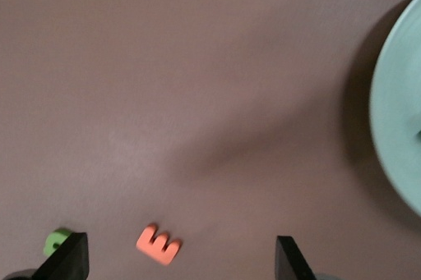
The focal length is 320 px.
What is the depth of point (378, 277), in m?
0.246
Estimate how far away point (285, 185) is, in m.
0.246
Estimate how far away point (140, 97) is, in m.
0.251
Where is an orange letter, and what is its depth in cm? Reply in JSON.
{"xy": [159, 245], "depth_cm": 25.4}
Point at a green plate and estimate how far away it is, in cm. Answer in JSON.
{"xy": [413, 126], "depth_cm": 22.8}
